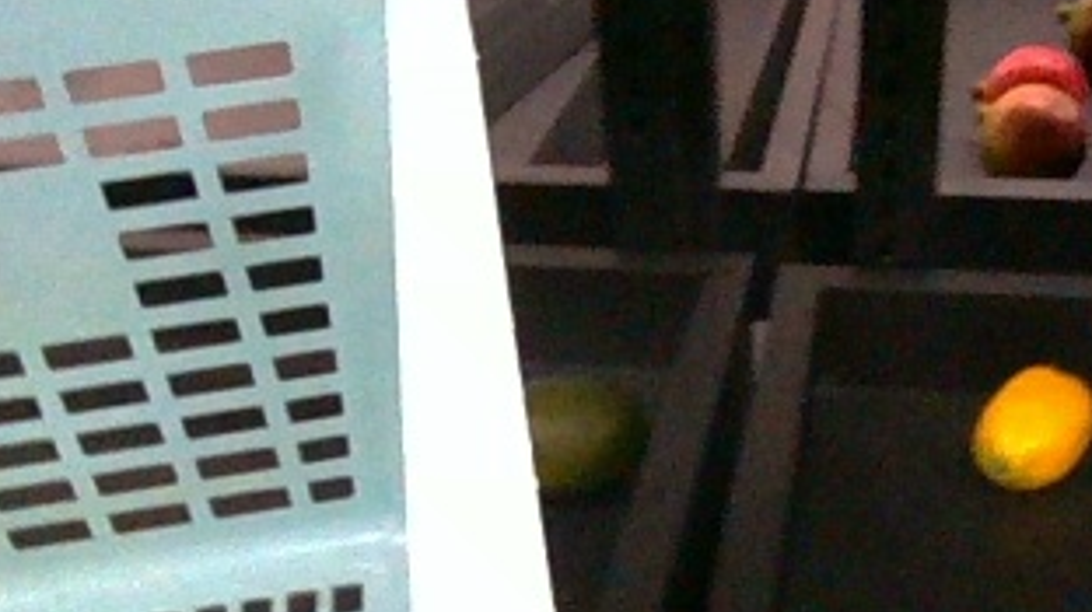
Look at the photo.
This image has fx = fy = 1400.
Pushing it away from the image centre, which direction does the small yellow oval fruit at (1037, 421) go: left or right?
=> right
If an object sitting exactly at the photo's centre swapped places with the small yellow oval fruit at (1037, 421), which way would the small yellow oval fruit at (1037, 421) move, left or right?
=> left
